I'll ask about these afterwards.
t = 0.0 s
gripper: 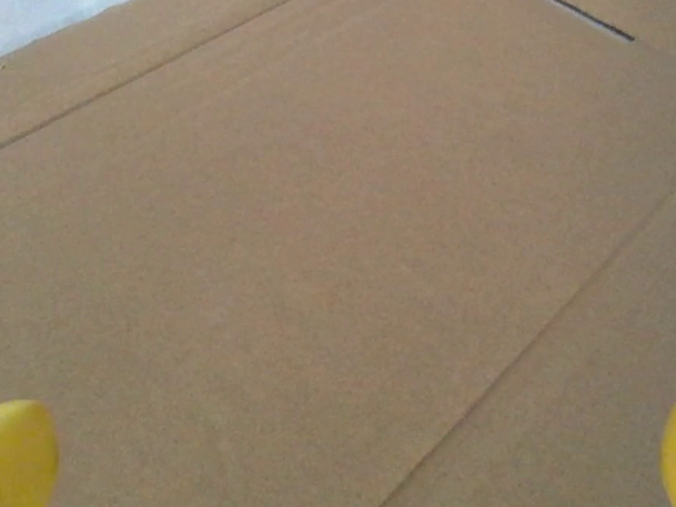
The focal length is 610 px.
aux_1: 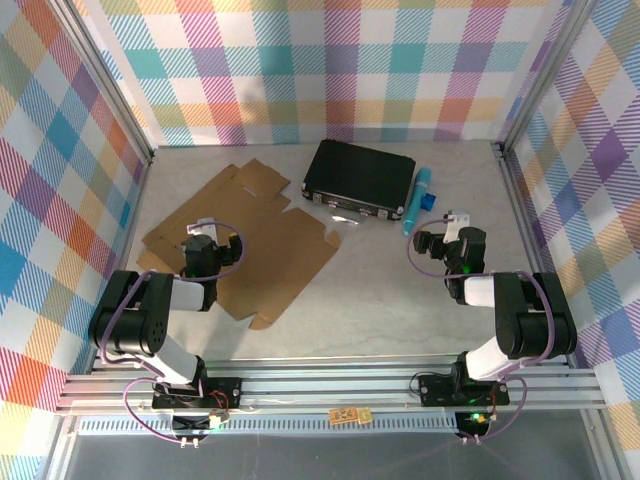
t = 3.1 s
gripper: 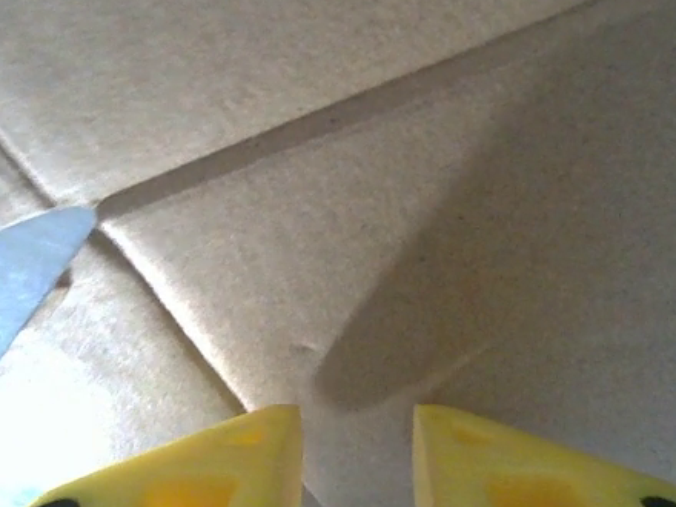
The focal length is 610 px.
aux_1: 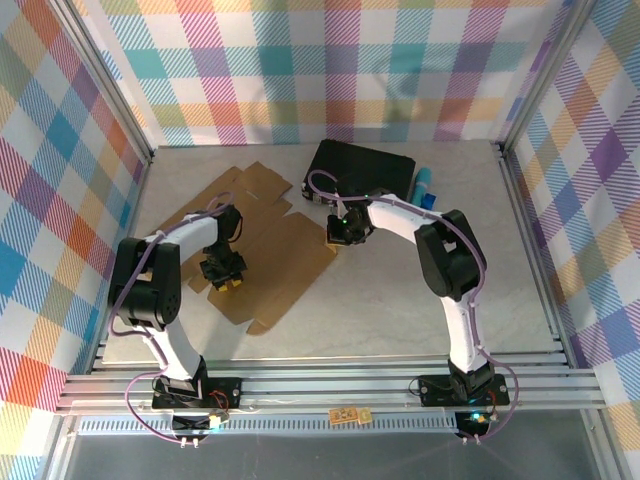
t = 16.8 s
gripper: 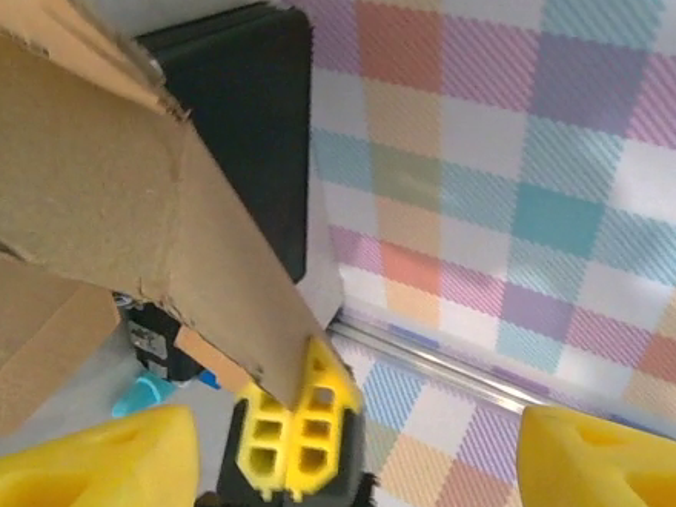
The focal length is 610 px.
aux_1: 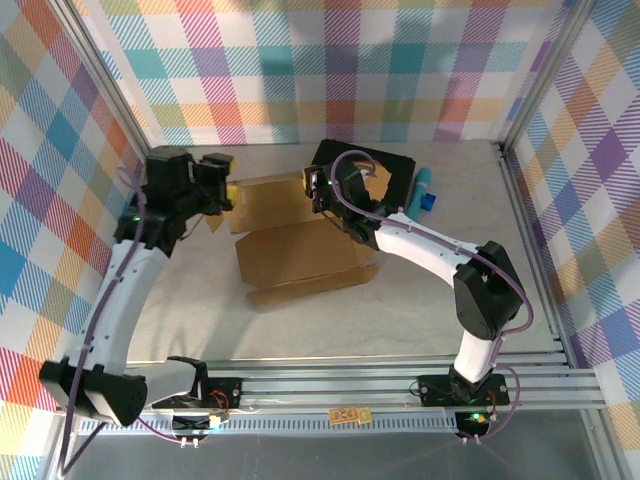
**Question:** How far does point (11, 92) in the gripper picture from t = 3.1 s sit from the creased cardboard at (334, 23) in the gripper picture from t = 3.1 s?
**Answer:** Approximately 0.04 m

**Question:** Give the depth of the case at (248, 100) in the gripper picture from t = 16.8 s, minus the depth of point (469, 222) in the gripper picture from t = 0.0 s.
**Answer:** 0.30 m

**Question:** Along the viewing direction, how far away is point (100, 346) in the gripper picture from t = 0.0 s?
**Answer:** Approximately 0.16 m

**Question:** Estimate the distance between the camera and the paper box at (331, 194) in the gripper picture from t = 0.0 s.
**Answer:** Approximately 0.19 m

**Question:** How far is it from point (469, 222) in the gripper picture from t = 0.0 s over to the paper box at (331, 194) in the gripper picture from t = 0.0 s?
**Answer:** Approximately 0.04 m

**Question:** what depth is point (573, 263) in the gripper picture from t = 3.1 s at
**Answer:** Approximately 0.08 m

